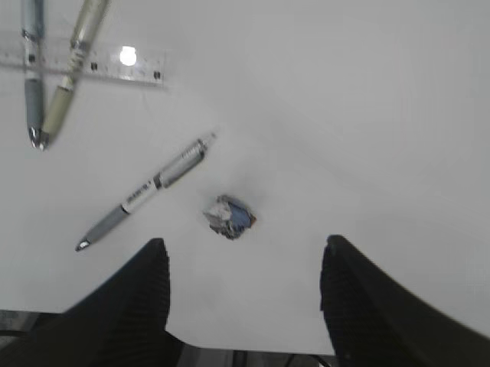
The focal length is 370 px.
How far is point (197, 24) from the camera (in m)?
0.302
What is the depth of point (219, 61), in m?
0.304
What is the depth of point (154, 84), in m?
0.307
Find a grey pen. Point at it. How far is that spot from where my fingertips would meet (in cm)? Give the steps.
Where the fingertips would meet: pixel (242, 247), depth ≈ 12.1 cm
Grey pen: pixel (193, 156), depth ≈ 30.1 cm
Forward = object depth - fingertip depth = 30.1 - 12.1 = 18.0 cm
Right of the fingertips ≈ -4.1 cm
Down from the fingertips ≈ -3.5 cm
Total distance = sqrt(forward^2 + right^2 + down^2) = sqrt(18.0^2 + (-4.1)^2 + (-3.5)^2) = 18.8 cm
